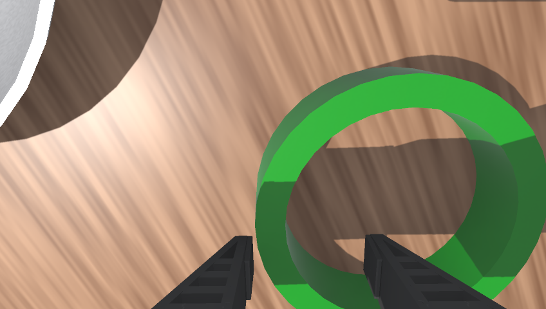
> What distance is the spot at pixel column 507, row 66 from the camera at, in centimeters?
I'd say 12.6 centimeters.
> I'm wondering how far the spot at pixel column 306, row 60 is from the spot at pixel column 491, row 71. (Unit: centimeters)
Straight line: 6.6 centimeters.
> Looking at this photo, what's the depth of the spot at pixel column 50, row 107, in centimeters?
Depth: 12.6 centimeters.
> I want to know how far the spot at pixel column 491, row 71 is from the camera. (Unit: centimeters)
That's 12.6 centimeters.
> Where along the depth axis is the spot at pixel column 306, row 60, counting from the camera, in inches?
4.9 inches, roughly.
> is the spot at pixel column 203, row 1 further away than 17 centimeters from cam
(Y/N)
N
